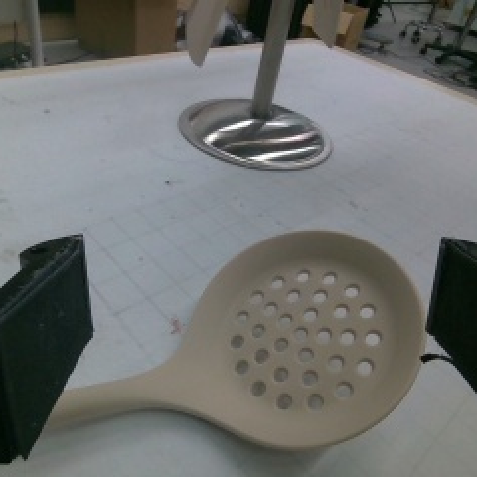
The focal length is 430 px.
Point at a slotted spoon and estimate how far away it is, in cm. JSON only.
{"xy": [291, 368], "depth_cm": 18.9}
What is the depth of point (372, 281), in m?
0.20
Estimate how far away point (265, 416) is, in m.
0.18
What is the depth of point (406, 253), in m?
0.30
